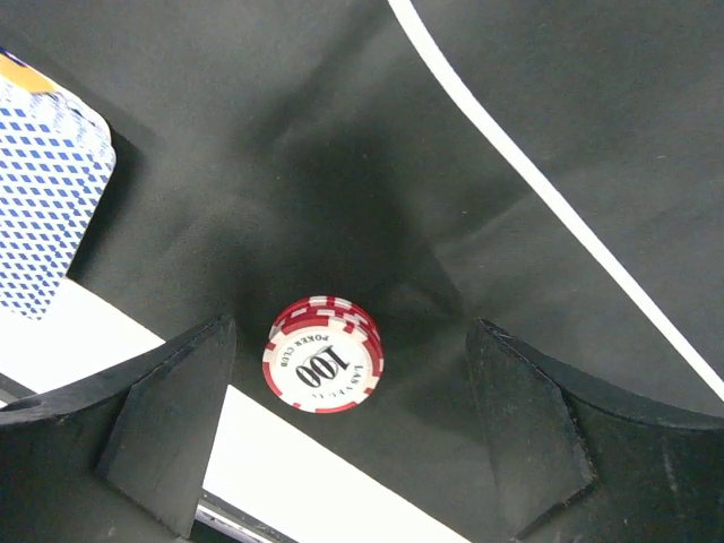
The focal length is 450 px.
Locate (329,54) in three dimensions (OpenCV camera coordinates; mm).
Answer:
(-8, -58, 120)

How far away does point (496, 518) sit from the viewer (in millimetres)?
207

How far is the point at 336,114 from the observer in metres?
0.127

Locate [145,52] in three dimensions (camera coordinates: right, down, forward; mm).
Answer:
(-58, -59, 120)

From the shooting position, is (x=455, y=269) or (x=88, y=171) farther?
(x=455, y=269)

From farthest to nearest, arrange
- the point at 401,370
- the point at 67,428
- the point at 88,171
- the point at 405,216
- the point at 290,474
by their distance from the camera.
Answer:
the point at 290,474
the point at 401,370
the point at 405,216
the point at 88,171
the point at 67,428

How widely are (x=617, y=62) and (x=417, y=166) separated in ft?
0.198

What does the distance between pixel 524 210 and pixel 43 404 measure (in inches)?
5.13

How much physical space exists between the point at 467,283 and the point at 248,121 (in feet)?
0.284

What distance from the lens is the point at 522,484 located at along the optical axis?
0.100 metres

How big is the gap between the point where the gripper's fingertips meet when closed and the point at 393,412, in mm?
50

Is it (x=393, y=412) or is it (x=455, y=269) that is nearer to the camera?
(x=455, y=269)

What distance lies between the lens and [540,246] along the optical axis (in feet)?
0.475

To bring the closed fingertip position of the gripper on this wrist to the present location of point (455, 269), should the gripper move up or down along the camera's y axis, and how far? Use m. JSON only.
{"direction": "up", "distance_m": 0.019}

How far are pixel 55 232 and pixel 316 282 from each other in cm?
7.7

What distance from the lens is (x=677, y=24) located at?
11.7 cm

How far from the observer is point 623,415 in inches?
2.73

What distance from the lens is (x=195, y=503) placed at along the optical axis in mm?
113

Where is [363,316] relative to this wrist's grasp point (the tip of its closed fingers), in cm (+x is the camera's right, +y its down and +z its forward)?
(0.4, -0.3, 0.5)

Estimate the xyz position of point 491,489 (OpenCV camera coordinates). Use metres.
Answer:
(0.059, 0.098, 0.198)

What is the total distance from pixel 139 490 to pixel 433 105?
0.381ft

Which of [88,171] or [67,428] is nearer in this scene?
[67,428]

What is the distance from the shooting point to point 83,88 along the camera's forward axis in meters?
0.125

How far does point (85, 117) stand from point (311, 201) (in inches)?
2.63

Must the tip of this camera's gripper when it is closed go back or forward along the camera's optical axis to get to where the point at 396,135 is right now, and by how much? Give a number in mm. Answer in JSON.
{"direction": "back", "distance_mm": 20}

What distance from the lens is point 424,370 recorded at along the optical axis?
0.551 feet

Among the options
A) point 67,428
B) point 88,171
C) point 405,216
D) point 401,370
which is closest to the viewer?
point 67,428
